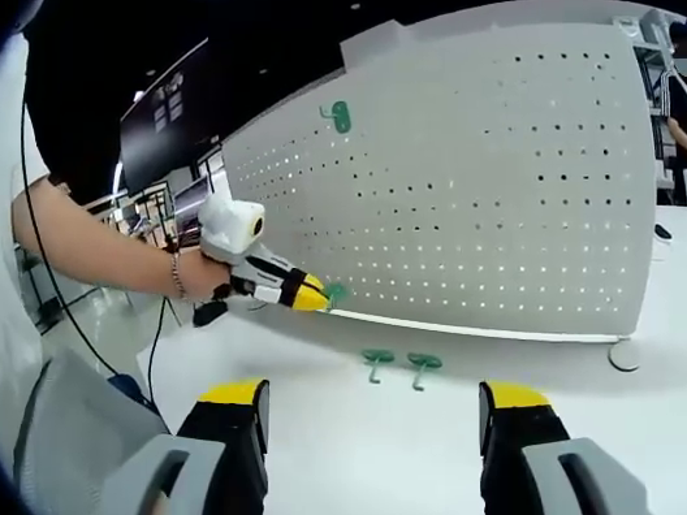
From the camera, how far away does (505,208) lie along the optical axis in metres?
0.257

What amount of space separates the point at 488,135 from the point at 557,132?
77 mm

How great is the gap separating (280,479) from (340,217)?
349mm

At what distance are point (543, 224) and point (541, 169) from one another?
59mm

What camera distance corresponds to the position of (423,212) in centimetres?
32.1

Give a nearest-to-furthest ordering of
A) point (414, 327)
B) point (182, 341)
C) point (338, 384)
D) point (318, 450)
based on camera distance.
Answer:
1. point (318, 450)
2. point (338, 384)
3. point (414, 327)
4. point (182, 341)

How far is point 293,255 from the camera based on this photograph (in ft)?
1.681

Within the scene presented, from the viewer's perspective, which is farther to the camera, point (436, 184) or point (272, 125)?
point (272, 125)

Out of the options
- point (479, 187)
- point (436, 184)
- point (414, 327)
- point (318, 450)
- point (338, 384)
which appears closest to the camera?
point (318, 450)

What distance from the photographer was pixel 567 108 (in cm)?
17.1

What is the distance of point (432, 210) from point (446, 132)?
0.095m

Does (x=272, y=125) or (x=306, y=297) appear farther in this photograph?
(x=272, y=125)

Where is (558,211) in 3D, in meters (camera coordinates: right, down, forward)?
(0.221, -0.048, 0.219)

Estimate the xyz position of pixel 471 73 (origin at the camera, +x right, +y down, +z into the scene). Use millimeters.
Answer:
(129, -194, 218)

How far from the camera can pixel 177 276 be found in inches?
12.06

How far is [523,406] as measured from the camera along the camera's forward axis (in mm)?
72

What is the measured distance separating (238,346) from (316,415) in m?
0.246

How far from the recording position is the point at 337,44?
8.578 feet

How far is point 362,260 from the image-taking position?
412 mm

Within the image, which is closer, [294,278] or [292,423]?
[292,423]

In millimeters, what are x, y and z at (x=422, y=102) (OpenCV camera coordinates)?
(85, -176, 266)

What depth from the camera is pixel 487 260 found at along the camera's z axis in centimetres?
29.2

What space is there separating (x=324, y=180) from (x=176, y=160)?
2.070 feet
